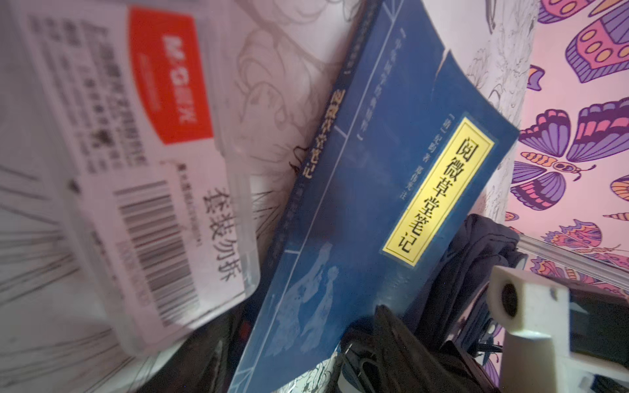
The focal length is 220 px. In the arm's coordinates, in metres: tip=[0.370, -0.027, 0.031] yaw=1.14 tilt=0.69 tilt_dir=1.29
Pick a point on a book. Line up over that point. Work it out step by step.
Book: at (413, 141)
Where the gripper would land: (289, 306)
Offset right in the picture: about 0.077 m
Offset up in the picture: about 0.063 m
Picture right, in the arm's axes = (cos(yaw), sin(yaw)) = (cos(1.14), sin(1.14)) = (0.418, 0.909)
Picture up, in the arm's axes = (-sin(yaw), cos(yaw)) = (-0.909, 0.418)
Move = offset right * picture right + offset up * picture up = 0.077 * (0.418, 0.909) + 0.063 * (-0.909, 0.418) = (-0.025, 0.096) m
Goal = tip + move = (0.370, -0.027) + (-0.025, 0.096) = (0.345, 0.069) m
Distance to move = sqrt((-0.025)^2 + 0.096^2) = 0.099 m
Already lined up (within 0.02 m)? 0.099 >= 0.02, so no
